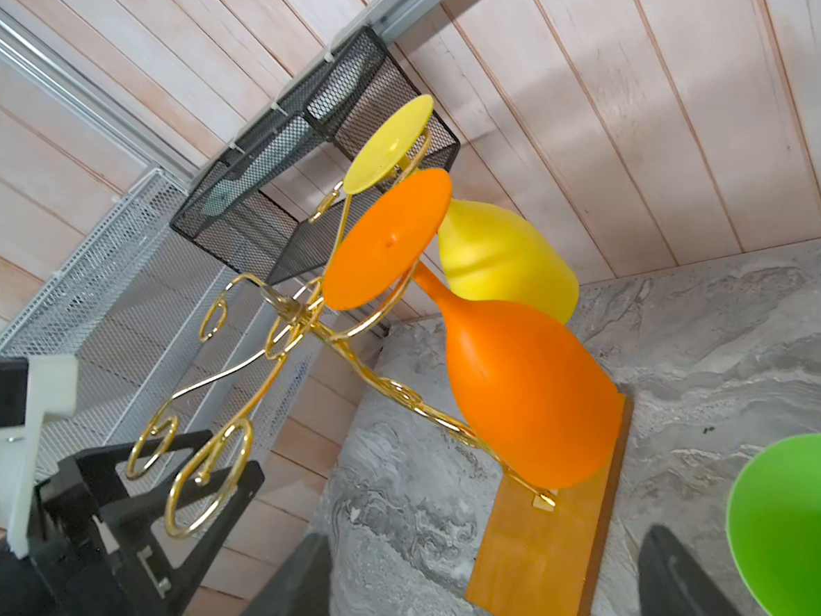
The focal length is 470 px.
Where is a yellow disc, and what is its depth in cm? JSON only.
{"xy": [396, 135], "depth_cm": 29.3}
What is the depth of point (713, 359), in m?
0.444
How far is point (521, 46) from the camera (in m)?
0.418
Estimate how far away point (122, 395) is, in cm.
60.8
